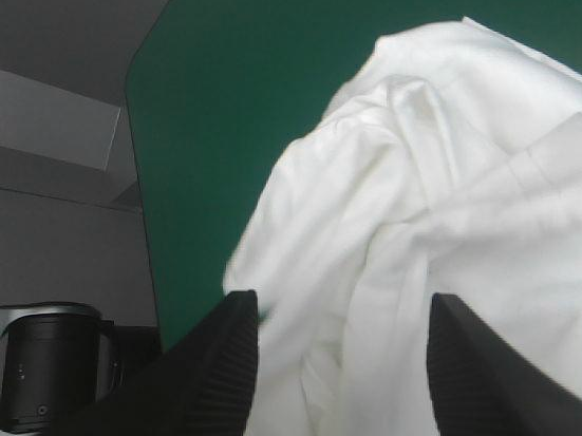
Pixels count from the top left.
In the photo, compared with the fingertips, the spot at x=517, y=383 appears lower.
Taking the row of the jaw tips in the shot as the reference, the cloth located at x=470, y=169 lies above it.
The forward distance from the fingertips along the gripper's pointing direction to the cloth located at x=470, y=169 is 122 mm.
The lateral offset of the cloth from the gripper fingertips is 59 mm to the right.
